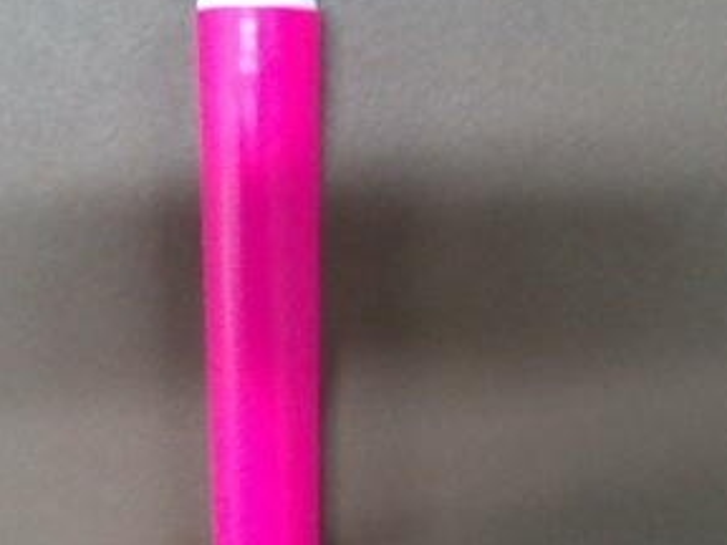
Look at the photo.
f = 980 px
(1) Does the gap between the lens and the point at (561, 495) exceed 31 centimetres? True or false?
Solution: False.
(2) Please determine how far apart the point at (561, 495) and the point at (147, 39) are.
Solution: ~8.9 centimetres.
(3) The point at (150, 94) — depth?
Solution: ~13.4 centimetres.
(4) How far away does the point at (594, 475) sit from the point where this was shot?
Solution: ~14.7 centimetres.
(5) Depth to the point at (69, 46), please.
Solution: ~13.2 centimetres.
